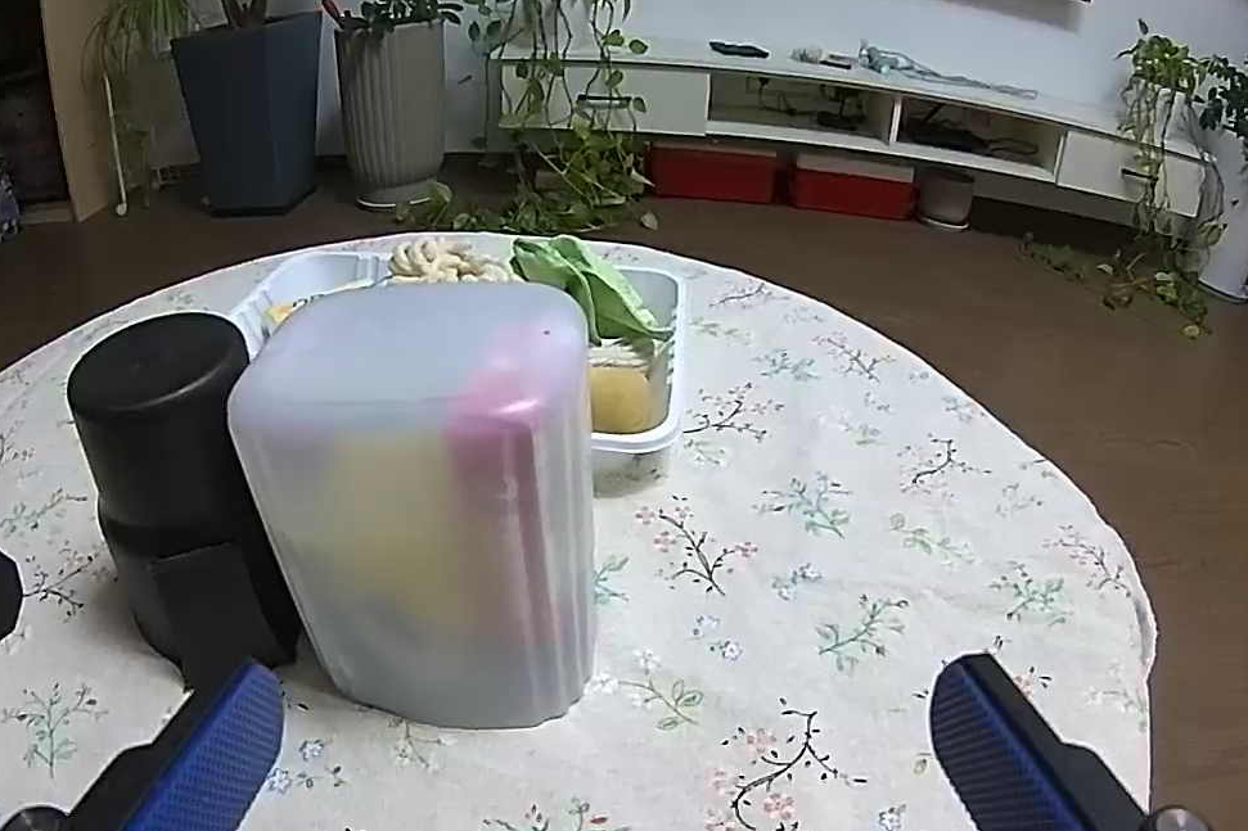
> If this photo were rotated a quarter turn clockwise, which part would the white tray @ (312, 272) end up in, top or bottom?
top
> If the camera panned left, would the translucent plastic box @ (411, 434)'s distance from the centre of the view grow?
no
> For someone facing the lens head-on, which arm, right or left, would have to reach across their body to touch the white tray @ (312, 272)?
left
